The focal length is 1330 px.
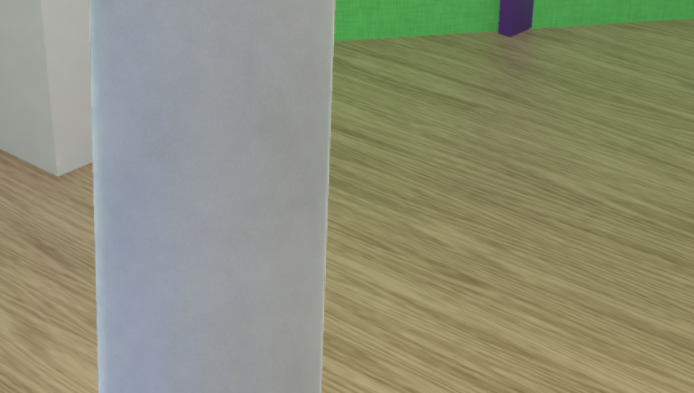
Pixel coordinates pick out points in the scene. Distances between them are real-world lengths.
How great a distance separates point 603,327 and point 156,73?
210.8cm

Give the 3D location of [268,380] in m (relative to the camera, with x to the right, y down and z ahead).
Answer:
(-0.026, 0.061, 0.442)

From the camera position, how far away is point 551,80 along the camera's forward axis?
348.2cm

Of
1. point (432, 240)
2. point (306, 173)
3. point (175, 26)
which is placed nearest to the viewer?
point (175, 26)

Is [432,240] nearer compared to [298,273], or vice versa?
[298,273]

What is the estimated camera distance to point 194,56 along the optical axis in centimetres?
39.9

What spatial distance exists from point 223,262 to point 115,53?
7.4cm

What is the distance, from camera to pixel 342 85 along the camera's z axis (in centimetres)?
343.3

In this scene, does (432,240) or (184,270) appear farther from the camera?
(432,240)

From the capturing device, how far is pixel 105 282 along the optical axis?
1.450ft

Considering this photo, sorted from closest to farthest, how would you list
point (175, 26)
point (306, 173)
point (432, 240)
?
point (175, 26)
point (306, 173)
point (432, 240)

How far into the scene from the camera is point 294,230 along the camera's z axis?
430mm

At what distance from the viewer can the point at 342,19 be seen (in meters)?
3.69

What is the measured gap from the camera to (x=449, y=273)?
258.9 cm

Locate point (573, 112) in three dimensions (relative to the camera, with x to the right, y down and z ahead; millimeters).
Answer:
(562, -208, 3298)

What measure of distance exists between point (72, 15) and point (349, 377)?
1.06 meters

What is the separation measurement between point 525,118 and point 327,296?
0.97 meters

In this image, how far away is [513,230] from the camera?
2.75 metres

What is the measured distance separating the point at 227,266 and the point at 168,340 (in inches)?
1.30

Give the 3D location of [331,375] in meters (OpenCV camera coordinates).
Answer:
(-0.026, 0.307, 2.279)

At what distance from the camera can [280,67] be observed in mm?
409

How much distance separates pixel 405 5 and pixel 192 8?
3362 millimetres
